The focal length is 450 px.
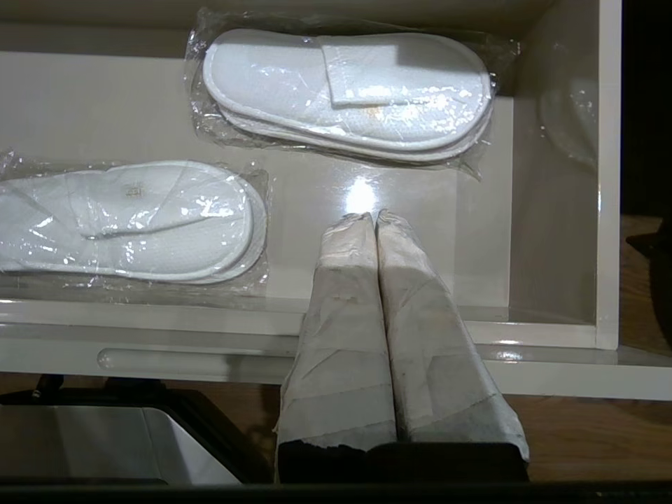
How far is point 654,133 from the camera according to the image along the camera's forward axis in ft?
2.79

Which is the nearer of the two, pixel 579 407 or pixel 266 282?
pixel 266 282

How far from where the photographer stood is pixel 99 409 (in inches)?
21.91

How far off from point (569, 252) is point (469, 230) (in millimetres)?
122

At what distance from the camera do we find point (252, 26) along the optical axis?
0.41 metres

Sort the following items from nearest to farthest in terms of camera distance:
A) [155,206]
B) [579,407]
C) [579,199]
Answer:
[579,199] < [155,206] < [579,407]

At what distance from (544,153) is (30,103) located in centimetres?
47.6

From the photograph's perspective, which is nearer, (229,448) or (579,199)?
(579,199)

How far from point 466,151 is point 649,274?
2.053ft

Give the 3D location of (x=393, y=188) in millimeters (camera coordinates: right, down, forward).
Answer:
(55, -61, 434)

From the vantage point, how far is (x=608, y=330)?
0.919 ft

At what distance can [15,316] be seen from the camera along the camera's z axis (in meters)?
0.29

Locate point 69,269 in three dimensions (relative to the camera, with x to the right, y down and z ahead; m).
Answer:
(-0.248, 0.016, 0.411)

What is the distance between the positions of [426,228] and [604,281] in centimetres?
17.7

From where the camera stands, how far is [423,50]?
39.7 centimetres

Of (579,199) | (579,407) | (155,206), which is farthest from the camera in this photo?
(579,407)

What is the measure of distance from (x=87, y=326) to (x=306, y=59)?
0.28 m

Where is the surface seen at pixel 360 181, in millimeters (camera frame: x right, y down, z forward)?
(23, -68, 434)

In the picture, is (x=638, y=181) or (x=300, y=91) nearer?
(x=300, y=91)

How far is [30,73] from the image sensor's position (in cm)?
43.2

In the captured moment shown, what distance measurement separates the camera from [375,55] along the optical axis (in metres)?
0.40

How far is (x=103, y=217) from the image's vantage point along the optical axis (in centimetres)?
41.7

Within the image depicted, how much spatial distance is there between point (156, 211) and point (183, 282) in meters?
0.07
